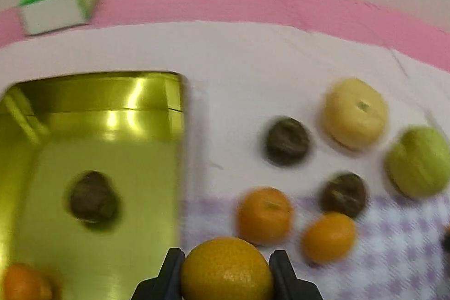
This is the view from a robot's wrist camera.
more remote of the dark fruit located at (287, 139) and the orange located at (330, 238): dark fruit
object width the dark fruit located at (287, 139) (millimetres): 38
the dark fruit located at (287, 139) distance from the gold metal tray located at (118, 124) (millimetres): 147
